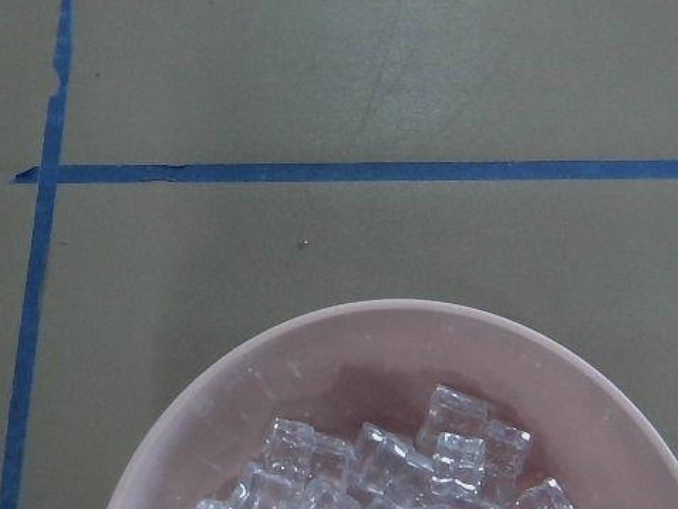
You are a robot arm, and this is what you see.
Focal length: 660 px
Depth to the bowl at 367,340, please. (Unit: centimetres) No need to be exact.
25 cm
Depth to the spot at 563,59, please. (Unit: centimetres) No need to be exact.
36 cm
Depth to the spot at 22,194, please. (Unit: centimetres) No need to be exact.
35 cm
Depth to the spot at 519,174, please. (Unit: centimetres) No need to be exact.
34 cm
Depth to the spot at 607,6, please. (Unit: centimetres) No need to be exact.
37 cm
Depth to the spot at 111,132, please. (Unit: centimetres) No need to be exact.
36 cm
